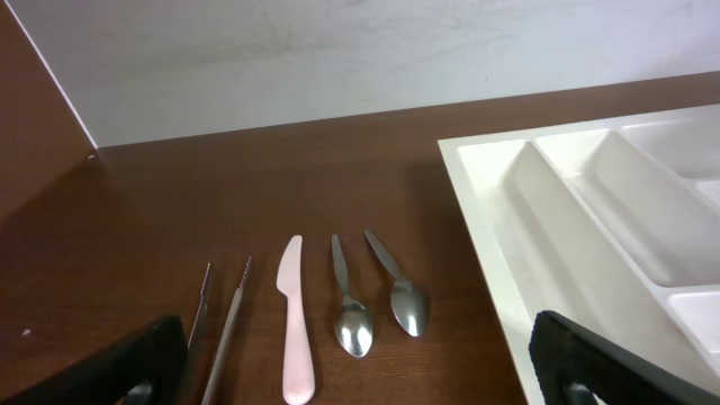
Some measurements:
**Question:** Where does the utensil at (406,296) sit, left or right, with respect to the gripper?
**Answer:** right

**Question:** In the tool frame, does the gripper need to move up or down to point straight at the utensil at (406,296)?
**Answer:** down

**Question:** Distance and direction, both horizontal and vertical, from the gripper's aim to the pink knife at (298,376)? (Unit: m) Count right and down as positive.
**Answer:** (-0.042, 0.145)

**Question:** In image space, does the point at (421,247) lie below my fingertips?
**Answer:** no

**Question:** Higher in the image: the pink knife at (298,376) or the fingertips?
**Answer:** the fingertips

